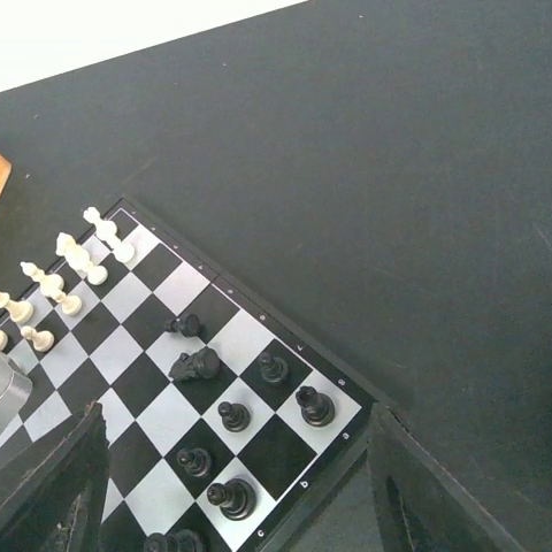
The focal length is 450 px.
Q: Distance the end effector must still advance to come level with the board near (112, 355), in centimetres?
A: Around 18.0 cm forward.
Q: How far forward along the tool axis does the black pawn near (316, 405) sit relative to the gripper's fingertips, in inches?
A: 4.0 in or so.
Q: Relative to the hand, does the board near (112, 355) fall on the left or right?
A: Left!
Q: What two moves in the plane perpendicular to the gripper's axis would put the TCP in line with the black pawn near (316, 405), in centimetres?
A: Go 4.1 cm right and 8.3 cm down.
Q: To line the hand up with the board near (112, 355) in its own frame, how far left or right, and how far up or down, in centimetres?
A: Move the gripper 8.3 cm left and 11.1 cm down.
